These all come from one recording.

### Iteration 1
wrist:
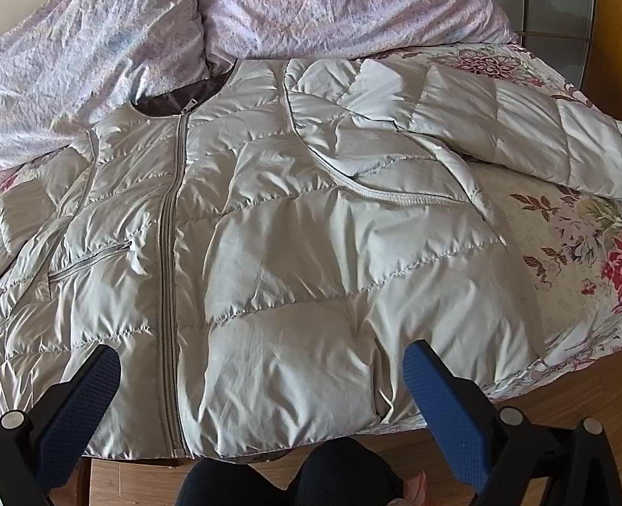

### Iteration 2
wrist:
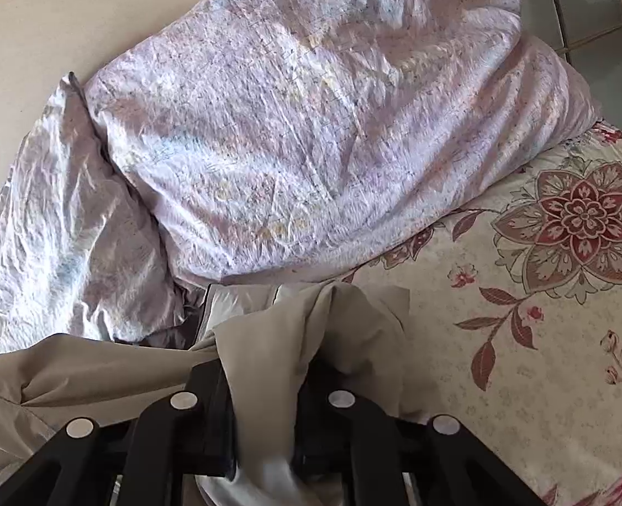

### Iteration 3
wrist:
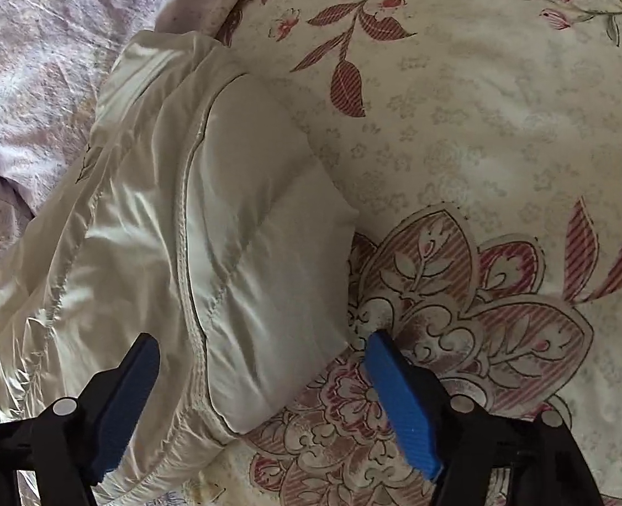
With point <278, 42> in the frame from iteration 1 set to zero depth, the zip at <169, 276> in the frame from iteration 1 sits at -0.213 meters.
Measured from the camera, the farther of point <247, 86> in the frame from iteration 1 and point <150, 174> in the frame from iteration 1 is point <247, 86> in the frame from iteration 1.
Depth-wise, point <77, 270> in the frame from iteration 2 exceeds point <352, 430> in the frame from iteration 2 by 0.316 meters.
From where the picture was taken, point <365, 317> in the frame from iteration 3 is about 0.127 meters away.
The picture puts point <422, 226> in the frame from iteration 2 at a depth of 0.322 meters.
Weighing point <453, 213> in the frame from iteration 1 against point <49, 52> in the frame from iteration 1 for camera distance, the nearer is point <453, 213> in the frame from iteration 1.
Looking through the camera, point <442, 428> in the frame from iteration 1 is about 0.080 meters away.
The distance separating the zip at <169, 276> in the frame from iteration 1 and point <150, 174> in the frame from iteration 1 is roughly 0.173 meters.
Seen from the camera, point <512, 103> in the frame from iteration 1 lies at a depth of 0.382 meters.
